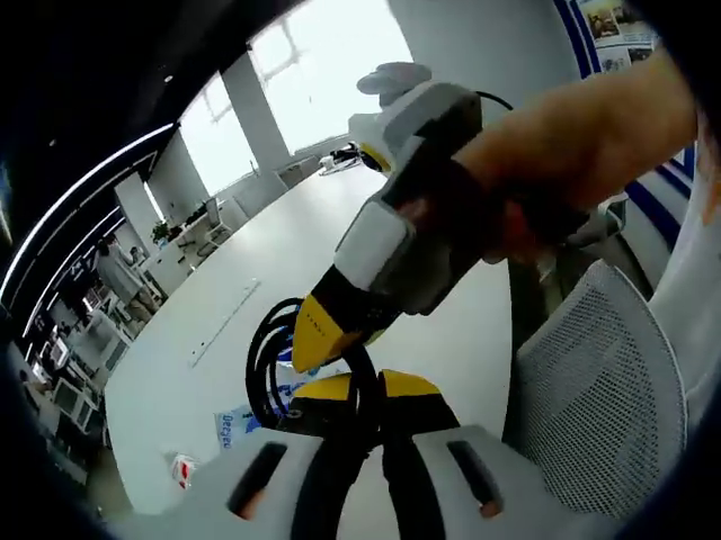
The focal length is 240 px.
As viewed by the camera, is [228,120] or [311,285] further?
[228,120]

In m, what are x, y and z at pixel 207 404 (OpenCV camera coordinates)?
(-0.286, 0.246, 0.299)

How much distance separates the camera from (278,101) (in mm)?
2246

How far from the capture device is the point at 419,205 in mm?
88

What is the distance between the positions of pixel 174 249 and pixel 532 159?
3.520m

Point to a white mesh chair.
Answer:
(597, 383)

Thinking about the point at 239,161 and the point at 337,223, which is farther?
the point at 239,161

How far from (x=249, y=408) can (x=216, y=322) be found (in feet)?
1.017

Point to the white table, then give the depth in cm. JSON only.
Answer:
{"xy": [295, 250], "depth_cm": 65.6}

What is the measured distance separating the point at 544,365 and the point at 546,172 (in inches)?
8.07

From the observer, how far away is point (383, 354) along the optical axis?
30.5 centimetres

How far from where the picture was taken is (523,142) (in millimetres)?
67

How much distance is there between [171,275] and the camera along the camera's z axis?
2312 mm

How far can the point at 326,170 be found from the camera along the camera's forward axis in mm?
1539

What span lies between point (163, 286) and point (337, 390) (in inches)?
130.09

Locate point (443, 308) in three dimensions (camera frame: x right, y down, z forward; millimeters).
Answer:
(111, 61, 333)

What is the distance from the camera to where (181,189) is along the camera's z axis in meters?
3.948

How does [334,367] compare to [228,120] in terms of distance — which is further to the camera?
[228,120]

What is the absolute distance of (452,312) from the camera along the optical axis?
1.060 feet
